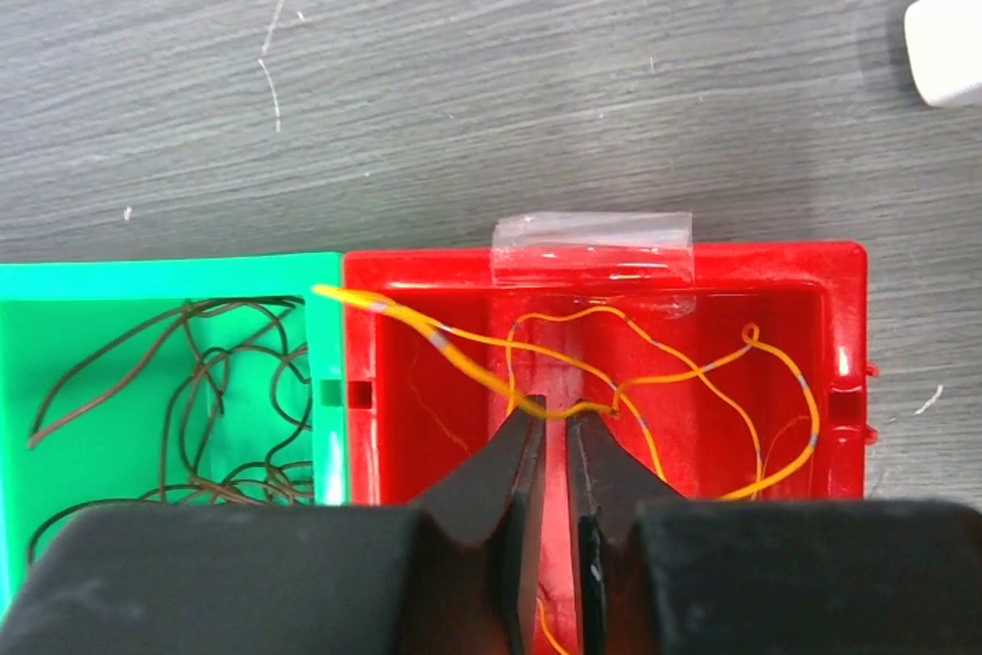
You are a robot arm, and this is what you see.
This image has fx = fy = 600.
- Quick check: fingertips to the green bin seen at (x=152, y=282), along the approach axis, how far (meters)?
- 0.030m.
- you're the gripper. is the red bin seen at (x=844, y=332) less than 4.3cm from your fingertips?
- No.
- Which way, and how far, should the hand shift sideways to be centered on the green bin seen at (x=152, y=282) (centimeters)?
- Left: 10.6cm.
